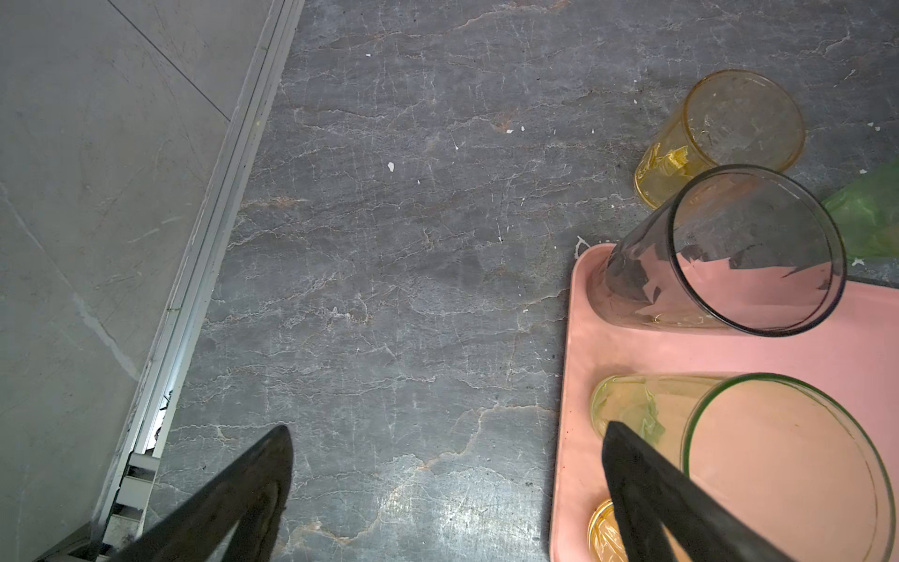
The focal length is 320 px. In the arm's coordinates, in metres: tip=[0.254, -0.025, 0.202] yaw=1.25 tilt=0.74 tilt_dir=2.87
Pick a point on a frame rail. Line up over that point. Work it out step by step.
Frame rail: pixel (195, 292)
Where the gripper would land: (455, 390)
Gap right in the image ≈ -0.279 m
Gap up in the image ≈ 0.093 m
Image right, in the arm's axes = (cos(yaw), sin(yaw)) = (cos(1.25), sin(1.25)) = (0.315, 0.949)
Image up, in the arm's axes = (-sin(yaw), cos(yaw)) = (-0.949, 0.315)
Move = gap right × image right + gap up × image up = -0.279 × (0.315, 0.949) + 0.093 × (-0.949, 0.315) = (-0.176, -0.235) m
Goal = tip + move = (0.254, -0.025) + (-0.176, -0.235) = (0.078, -0.260) m
Length of the move = √((-0.176)² + (-0.235)²) = 0.294 m
Lined up to begin with (within 0.02 m)? 0.294 ≥ 0.02, so no
